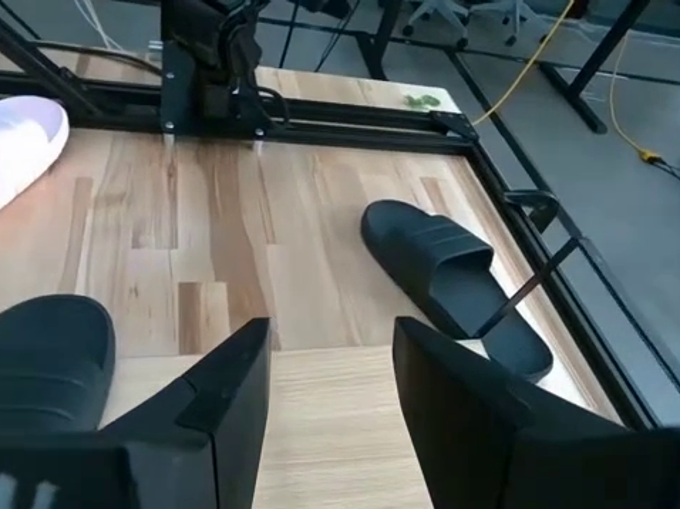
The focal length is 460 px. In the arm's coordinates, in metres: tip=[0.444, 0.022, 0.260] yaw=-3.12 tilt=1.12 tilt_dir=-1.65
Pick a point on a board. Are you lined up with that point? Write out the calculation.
Board: at (327, 384)
Going straight down, the gripper lands: below the image
Gap right in the image ≈ 0.057 m
Gap up in the image ≈ 0.104 m
Image right, in the arm's axes = (cos(yaw), sin(yaw)) = (cos(-3.12), sin(-3.12)) = (-1.000, -0.022)
Image up, in the arm's axes = (-sin(yaw), cos(yaw)) = (0.022, -1.000)
Move = gap right × image right + gap up × image up = 0.057 × (-1.000, -0.022) + 0.104 × (0.022, -1.000) = (-0.055, -0.105) m
Goal = tip + move = (0.444, 0.022) + (-0.055, -0.105) = (0.389, -0.083) m
Distance to move = √((-0.055)² + (-0.105)²) = 0.119 m
Lined up (within 0.02 m)? 0.119 ≥ 0.02, so no
